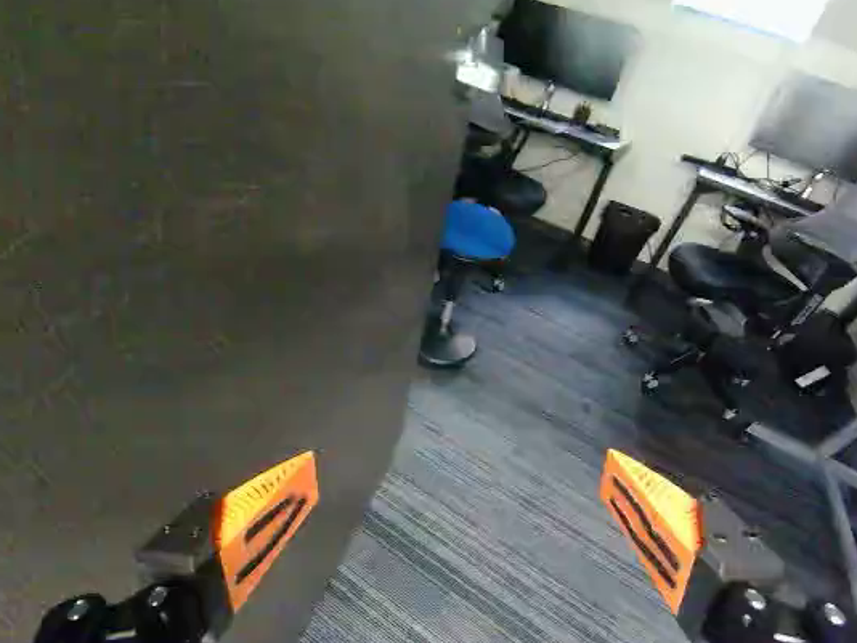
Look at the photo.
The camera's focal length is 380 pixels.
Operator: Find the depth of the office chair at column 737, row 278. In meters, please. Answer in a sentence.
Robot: The office chair at column 737, row 278 appears at a camera distance of 1.527 m.
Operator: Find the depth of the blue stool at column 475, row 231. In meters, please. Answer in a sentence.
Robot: The blue stool at column 475, row 231 appears at a camera distance of 1.238 m.
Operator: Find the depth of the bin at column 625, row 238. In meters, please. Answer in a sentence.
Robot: The bin at column 625, row 238 appears at a camera distance of 2.512 m.
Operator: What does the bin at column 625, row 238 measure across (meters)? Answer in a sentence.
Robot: The estimated width of the bin at column 625, row 238 is 0.313 m.
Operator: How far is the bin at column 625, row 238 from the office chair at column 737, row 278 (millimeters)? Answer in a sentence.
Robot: A straight line from the bin at column 625, row 238 to the office chair at column 737, row 278 would be 1109 mm long.
